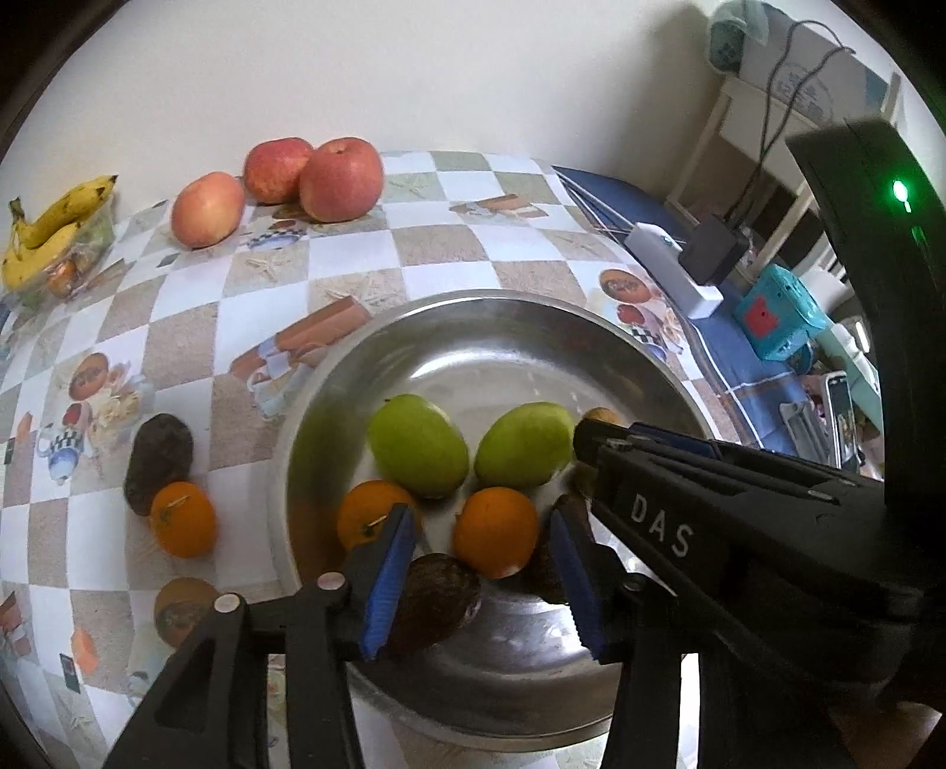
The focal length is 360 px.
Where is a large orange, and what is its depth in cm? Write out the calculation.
Position in the image: (497, 524)
Endpoints: (461, 513), (533, 550)
Apparent size = sqrt((533 - 461)**2 + (550 - 513)**2) = 81 px
True size ~ 3.3 cm
Depth = focal length * true size / apparent size = 360 * 3.3 / 81 = 14.7 cm
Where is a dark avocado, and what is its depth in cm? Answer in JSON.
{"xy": [540, 575], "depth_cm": 14.8}
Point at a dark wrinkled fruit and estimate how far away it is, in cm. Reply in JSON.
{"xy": [438, 601], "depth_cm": 12.6}
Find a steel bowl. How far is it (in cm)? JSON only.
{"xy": [514, 682], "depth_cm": 13.4}
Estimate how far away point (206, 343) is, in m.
0.185
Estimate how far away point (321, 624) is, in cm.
6.0
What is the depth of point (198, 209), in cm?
19.5
